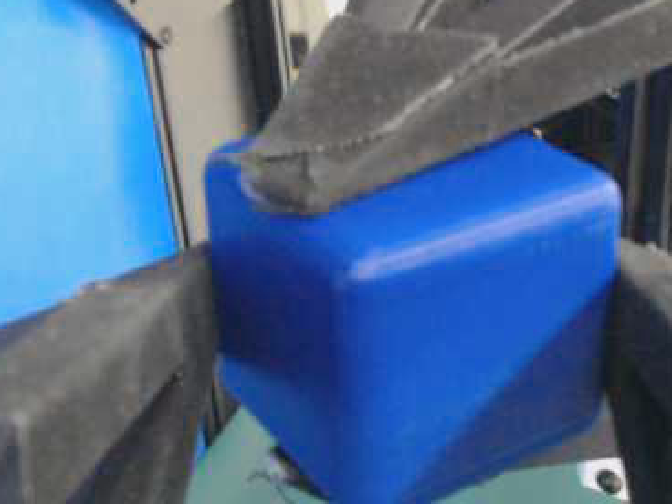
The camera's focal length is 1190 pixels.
Who is nearer to the camera, point (207, 289) or point (8, 353)? Reply in plain English.
It looks like point (8, 353) is nearer.
What distance is point (545, 263) from the camera at? No need to be exact. Reply in plain English.
The depth is 13cm.
How far is point (39, 366) from where the picture was taken? No need to be exact. Reply in plain English.
The camera is 11cm from point (39, 366).
Give me the depth of point (514, 495). No need to be exact. Reply in plain English.
73cm from the camera.
Quick one: depth of point (406, 48)? No need to be exact. Reply in plain English.
The depth is 14cm.
